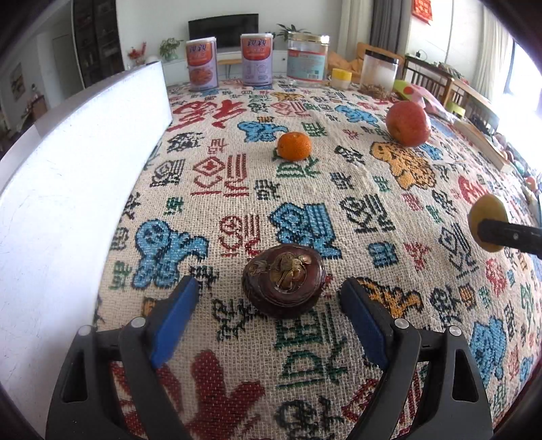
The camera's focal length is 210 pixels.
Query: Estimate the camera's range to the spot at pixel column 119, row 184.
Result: 14.5 cm
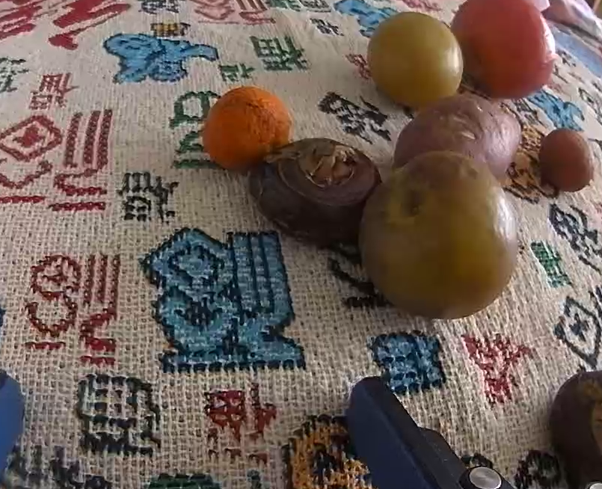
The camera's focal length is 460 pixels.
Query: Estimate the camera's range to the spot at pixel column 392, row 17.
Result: 20.6 cm
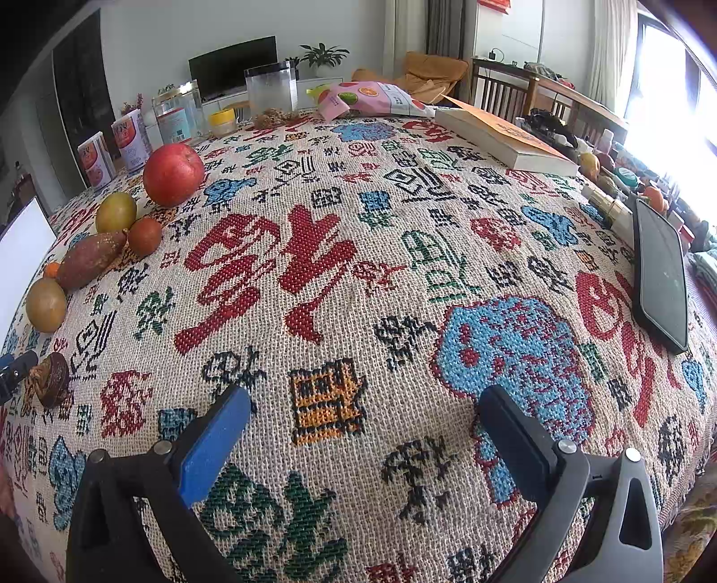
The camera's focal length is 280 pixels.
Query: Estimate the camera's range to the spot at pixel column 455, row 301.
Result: 14.2 cm
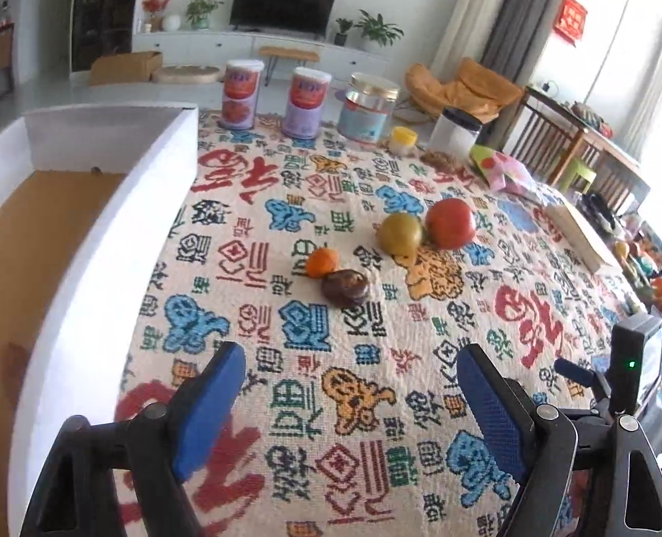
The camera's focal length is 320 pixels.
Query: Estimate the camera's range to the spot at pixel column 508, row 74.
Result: 191.5 cm
